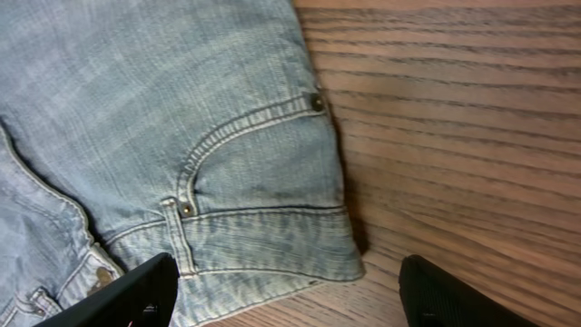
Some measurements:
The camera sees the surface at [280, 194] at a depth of 0.17 m.
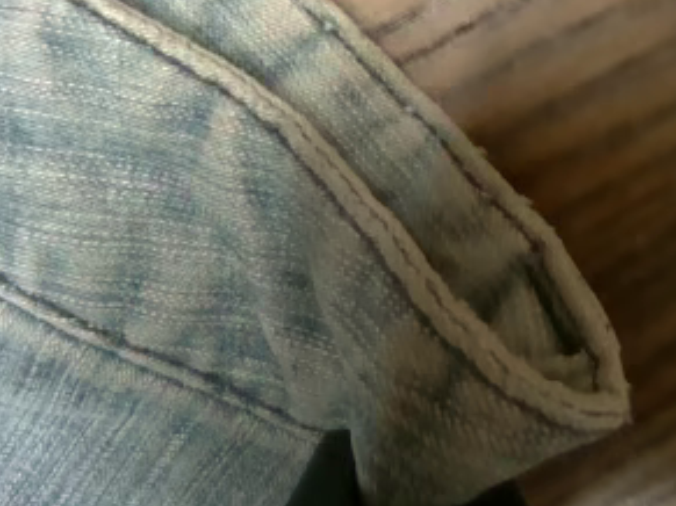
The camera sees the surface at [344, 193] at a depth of 0.09 m.
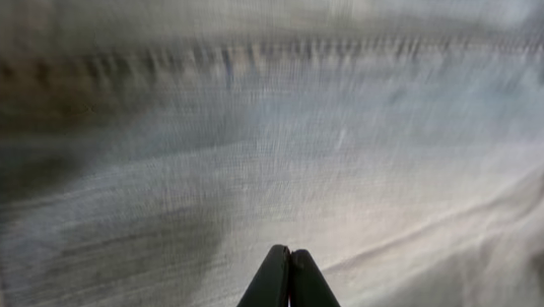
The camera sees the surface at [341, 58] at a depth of 0.15 m.
